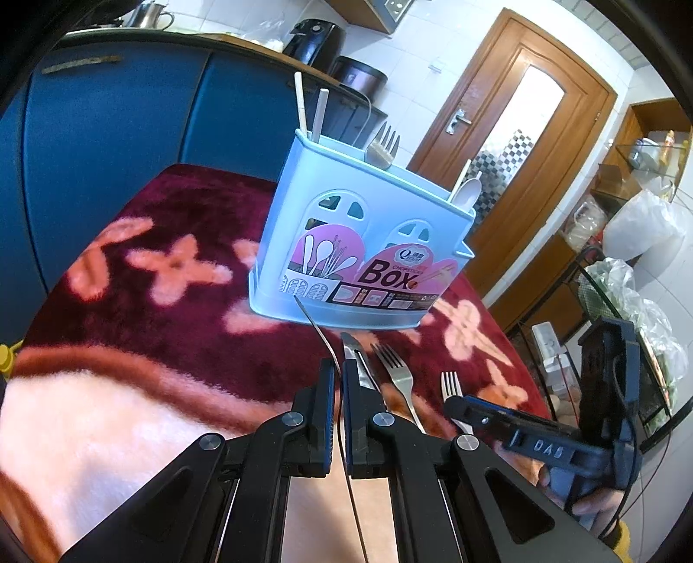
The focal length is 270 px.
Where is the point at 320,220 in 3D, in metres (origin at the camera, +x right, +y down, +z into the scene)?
(-0.013, -0.049, 0.166)

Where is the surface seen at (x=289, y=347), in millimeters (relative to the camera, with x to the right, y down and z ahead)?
(-39, 38, 196)

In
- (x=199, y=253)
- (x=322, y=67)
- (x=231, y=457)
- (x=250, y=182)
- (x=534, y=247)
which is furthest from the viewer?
(x=534, y=247)

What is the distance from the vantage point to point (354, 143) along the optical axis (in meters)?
1.271

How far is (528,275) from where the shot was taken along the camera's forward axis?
1206 mm

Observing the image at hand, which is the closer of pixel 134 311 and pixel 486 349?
pixel 134 311

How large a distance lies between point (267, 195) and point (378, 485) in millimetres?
384

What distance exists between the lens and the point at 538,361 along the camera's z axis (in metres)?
0.429

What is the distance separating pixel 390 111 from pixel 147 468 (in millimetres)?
1713

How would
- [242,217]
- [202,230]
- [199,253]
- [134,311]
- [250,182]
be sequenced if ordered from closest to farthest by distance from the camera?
[134,311] → [199,253] → [202,230] → [242,217] → [250,182]

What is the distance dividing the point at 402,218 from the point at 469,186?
0.121 meters

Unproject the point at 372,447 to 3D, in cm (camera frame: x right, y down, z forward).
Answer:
(0.9, 4.6, 7.2)

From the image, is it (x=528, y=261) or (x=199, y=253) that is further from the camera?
(x=528, y=261)

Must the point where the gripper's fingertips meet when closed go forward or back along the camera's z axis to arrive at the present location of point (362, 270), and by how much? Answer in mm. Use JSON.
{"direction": "forward", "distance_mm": 68}

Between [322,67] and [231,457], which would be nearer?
[231,457]

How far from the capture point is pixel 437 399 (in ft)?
0.705

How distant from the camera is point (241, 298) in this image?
21.5 cm

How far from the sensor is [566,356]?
365 mm

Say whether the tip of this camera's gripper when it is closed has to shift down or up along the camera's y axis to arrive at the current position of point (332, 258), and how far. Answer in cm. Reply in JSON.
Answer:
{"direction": "up", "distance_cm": 6.2}

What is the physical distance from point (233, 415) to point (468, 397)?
0.173 metres

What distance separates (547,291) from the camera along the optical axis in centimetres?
48.3

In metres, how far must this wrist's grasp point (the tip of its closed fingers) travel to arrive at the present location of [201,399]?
0.085

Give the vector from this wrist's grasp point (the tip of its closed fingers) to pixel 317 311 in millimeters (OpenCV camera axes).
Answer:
(-19, -23, 91)

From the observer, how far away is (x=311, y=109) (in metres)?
0.765

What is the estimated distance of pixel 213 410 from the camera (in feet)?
0.434

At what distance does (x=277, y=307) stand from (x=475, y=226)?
60.71 inches

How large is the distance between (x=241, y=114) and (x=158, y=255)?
55.2cm
